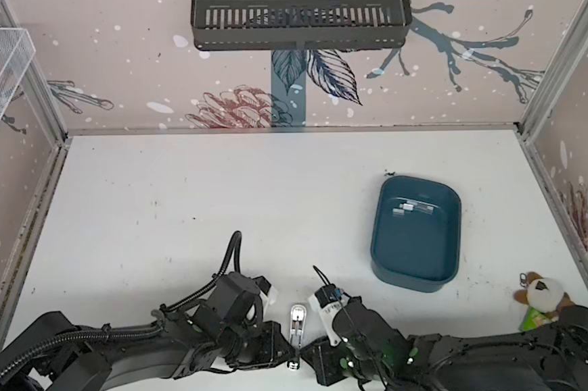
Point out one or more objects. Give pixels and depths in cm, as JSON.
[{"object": "teal plastic tray", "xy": [416, 222], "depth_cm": 106.0}]
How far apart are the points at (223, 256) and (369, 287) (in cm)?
36.3
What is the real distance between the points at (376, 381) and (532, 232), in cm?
53.8
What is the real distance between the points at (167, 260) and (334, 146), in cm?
49.7
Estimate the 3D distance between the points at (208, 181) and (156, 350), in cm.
58.6
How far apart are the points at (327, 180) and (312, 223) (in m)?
0.12
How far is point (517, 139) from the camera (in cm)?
121.6
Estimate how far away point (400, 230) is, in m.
1.03
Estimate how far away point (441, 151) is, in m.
1.20
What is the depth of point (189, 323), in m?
0.69
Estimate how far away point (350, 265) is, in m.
0.99
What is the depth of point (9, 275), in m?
1.04
